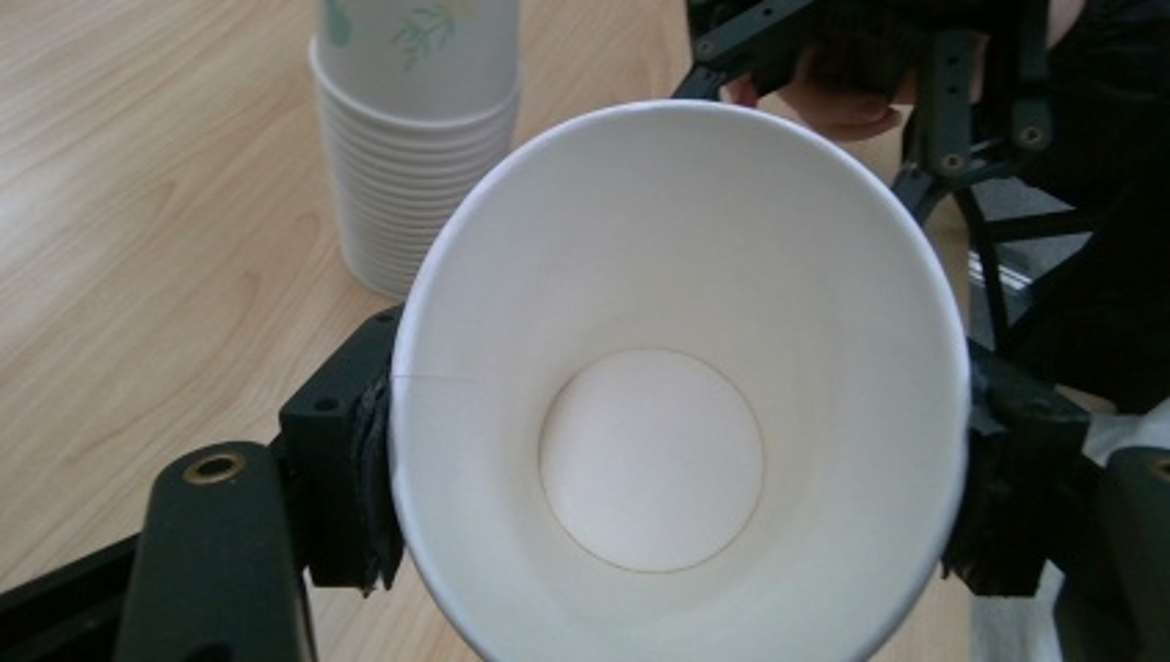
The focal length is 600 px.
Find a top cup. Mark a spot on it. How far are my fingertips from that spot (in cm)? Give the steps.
Where the fingertips would meet: pixel (638, 341), depth ≈ 11.2 cm
Top cup: pixel (420, 56), depth ≈ 17.8 cm
Forward = object depth - fingertip depth = 17.8 - 11.2 = 6.6 cm
Right of the fingertips ≈ -5.9 cm
Down from the fingertips ≈ -8.4 cm
Total distance = √(forward² + right² + down²) = √(6.6² + (-5.9)² + (-8.4)²) = 12.2 cm
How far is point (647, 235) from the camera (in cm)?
9.1
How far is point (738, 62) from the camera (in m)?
0.200
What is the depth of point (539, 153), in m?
0.078
